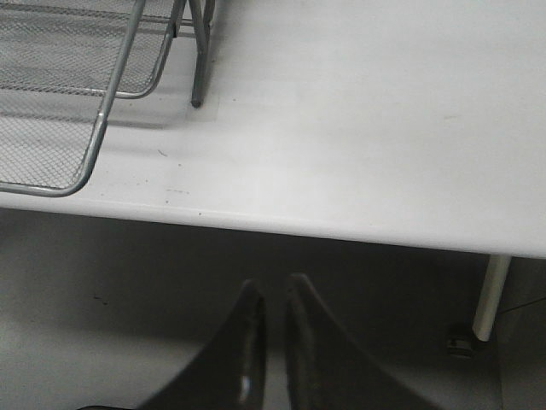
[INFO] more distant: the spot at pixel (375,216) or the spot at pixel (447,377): The spot at pixel (447,377).
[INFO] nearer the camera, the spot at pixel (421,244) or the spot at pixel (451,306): The spot at pixel (421,244).
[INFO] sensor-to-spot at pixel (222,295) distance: 1067 mm.
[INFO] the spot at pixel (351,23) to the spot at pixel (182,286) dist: 820 mm.
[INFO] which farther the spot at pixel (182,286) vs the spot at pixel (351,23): The spot at pixel (182,286).
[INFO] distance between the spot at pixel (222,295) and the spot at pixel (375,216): 775 mm.
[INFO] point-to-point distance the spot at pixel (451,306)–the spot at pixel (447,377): 161 mm.
